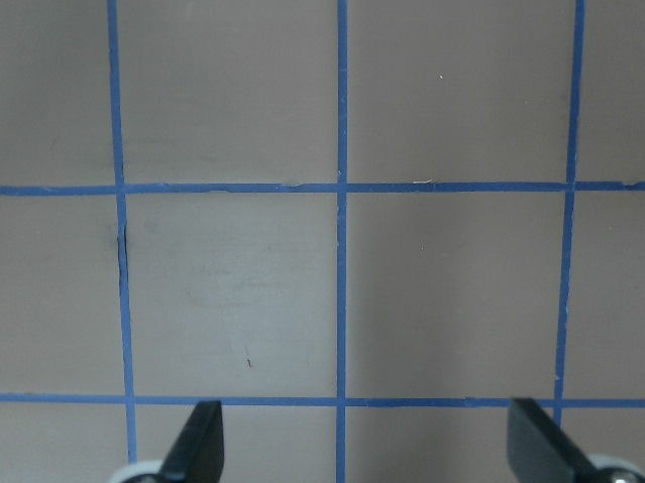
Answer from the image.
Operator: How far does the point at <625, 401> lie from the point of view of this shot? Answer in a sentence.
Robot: The camera depth at the point at <625, 401> is 50.9 centimetres.
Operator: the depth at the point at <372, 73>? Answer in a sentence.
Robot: From where the picture was taken, the point at <372, 73> is about 48.4 centimetres away.
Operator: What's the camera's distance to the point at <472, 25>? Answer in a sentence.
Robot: The distance from the camera to the point at <472, 25> is 47.4 centimetres.
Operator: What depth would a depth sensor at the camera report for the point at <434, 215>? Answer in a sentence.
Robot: The camera sees the point at <434, 215> at a depth of 49.6 centimetres.
